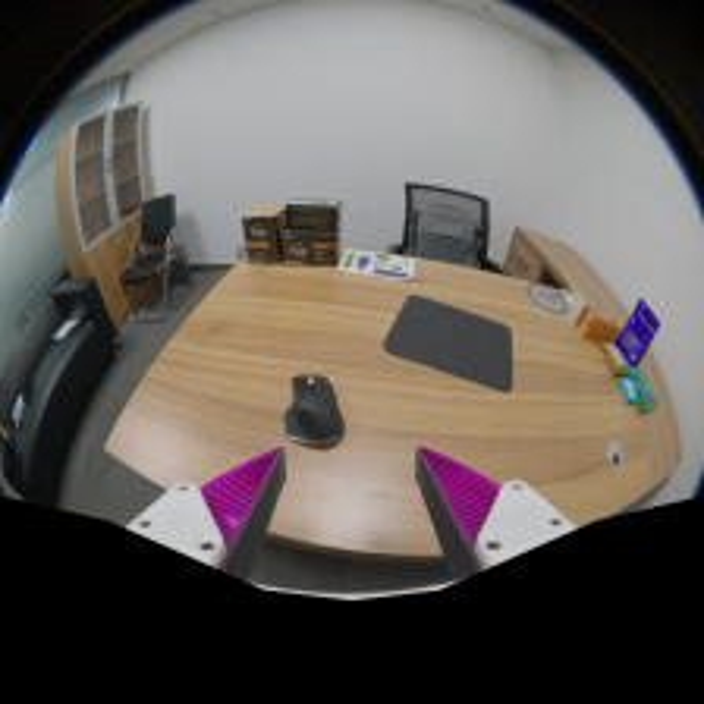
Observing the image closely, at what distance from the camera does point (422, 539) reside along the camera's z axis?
0.875 feet

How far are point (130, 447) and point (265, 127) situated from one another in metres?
1.990

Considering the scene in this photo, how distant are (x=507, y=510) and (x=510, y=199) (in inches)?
79.79

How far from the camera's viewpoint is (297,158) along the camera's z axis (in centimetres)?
150.6

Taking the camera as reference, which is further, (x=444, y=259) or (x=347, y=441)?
(x=444, y=259)

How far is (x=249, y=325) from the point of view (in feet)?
1.732

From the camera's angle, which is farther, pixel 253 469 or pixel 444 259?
pixel 444 259

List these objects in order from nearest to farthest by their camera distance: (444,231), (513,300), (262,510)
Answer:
(262,510) → (513,300) → (444,231)

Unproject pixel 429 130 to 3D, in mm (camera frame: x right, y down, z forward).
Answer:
(480, -1380, 1245)

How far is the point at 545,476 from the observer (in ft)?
1.026

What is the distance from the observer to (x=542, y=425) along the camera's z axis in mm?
379

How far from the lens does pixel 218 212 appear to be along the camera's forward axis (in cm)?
182.3

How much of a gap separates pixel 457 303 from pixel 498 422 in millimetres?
326

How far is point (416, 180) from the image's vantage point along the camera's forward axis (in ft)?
4.978

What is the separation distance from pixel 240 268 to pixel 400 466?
2.114ft

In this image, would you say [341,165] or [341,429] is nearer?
[341,429]

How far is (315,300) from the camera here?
0.598m

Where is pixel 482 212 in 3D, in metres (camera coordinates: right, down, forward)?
(0.625, -0.667, 1.093)

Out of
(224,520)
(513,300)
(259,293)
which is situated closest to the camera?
(224,520)

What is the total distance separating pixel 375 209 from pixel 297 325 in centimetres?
151.7

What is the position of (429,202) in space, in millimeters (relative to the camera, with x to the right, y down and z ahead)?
(352, -680, 1099)

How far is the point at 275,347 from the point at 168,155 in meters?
2.363

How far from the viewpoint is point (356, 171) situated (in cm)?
153.4
